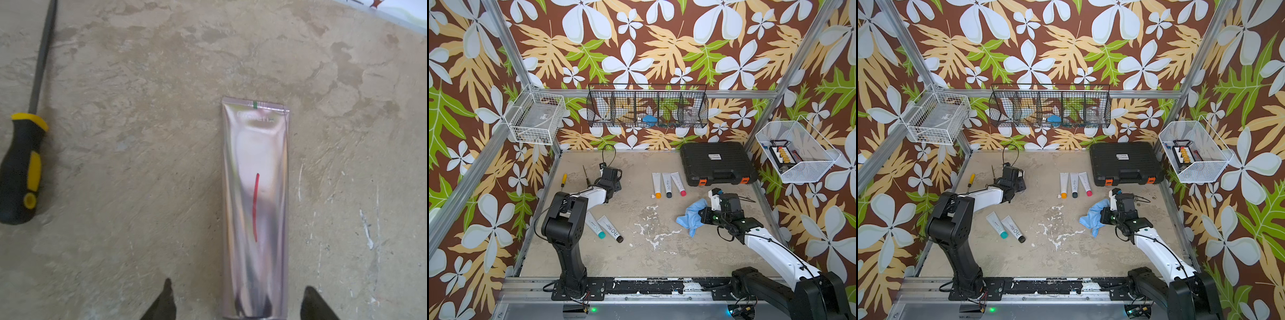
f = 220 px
Q1. How deep is the black-and-yellow screwdriver at pixel (18, 168) relative to the fingertips, in the gripper's pointing direction? Report lengths in cm.
A1. 5.1

Q2. sideways offset the black-and-yellow screwdriver at pixel (18, 168) vs gripper
Report lengths in cm.
A2. 12.5 to the left

Q3. Which vertical way does the arm shift, in its camera's picture, to aim straight at the black-and-yellow screwdriver at pixel (18, 168)?
A3. up

